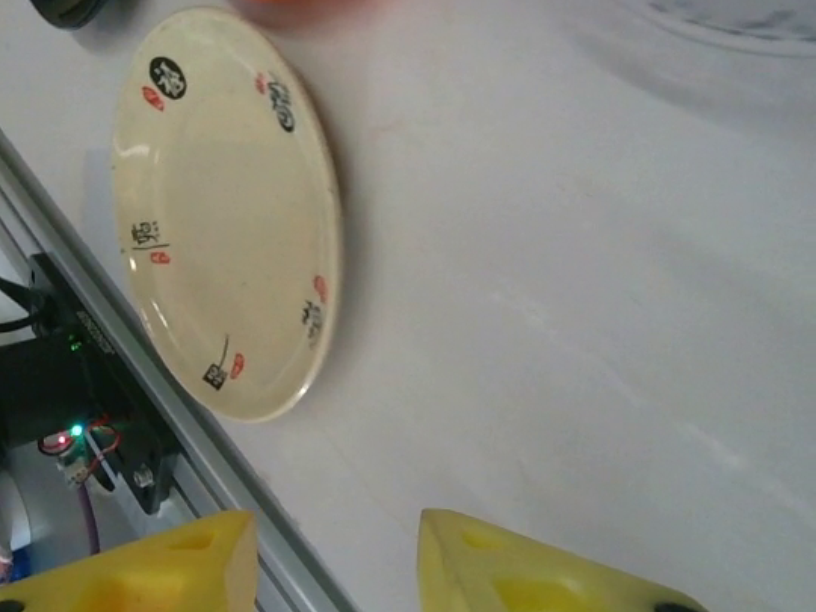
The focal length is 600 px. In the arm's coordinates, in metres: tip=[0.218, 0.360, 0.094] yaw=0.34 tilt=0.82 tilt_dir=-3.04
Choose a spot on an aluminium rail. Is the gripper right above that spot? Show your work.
Aluminium rail: pixel (206, 458)
Going straight down, the gripper lands at: (571, 397)
Gap right in the picture ≈ -0.176 m
Gap up in the picture ≈ -0.089 m
Picture right, in the arm's axes = (cos(yaw), sin(yaw)) = (cos(0.34), sin(0.34)) = (0.943, 0.333)
Picture up, in the arm's axes = (-sin(yaw), cos(yaw)) = (-0.333, 0.943)
Move = gap right × picture right + gap up × picture up = -0.176 × (0.943, 0.333) + (-0.089) × (-0.333, 0.943) = (-0.136, -0.143) m
Goal = tip + move = (0.218, 0.360) + (-0.136, -0.143) = (0.082, 0.217) m
Distance to move = √((-0.136)² + (-0.143)²) = 0.197 m
Lined up (within 0.02 m)? 0.197 ≥ 0.02, so no
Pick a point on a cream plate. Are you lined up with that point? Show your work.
Cream plate: pixel (228, 207)
Going straight down, the gripper lands at: (571, 397)
Gap right in the picture ≈ -0.144 m
Gap up in the picture ≈ 0.036 m
Picture right, in the arm's axes = (cos(yaw), sin(yaw)) = (cos(0.34), sin(0.34)) = (0.943, 0.333)
Picture up, in the arm's axes = (-sin(yaw), cos(yaw)) = (-0.333, 0.943)
Move = gap right × picture right + gap up × picture up = -0.144 × (0.943, 0.333) + 0.036 × (-0.333, 0.943) = (-0.148, -0.014) m
Goal = tip + move = (0.218, 0.360) + (-0.148, -0.014) = (0.070, 0.346) m
Distance to move = √((-0.148)² + (-0.014)²) = 0.149 m
Lined up (within 0.02 m)? 0.149 ≥ 0.02, so no
